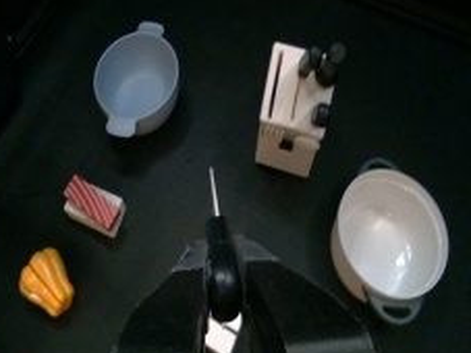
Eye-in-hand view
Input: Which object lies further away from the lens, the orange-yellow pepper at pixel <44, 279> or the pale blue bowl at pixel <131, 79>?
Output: The pale blue bowl
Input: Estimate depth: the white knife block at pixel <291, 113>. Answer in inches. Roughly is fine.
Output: ~14 in
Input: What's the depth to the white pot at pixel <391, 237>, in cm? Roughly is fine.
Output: ~42 cm
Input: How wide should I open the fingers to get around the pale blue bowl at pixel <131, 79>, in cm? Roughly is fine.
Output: ~13 cm
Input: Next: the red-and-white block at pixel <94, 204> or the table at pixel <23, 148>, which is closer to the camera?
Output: The red-and-white block
